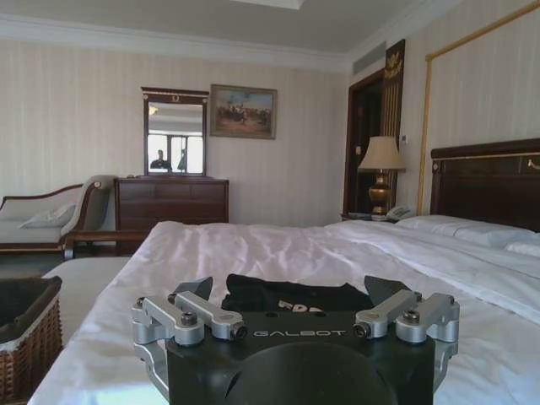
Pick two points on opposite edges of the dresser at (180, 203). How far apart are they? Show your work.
Actual size: about 110.6 cm
Edge pixels: (116, 203), (227, 203)
Apparent size = 227 - 116 = 111 px
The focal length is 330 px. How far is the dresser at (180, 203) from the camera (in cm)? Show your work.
Distance = focal length * actual size / apparent size = 330 * 110.6 / 111 = 328.8 cm
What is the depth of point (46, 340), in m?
0.761
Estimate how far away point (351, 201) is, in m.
4.220
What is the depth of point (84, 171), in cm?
362.3
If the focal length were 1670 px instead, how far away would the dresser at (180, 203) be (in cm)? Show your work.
Distance = focal length * actual size / apparent size = 1670 * 110.6 / 111 = 1664.0 cm
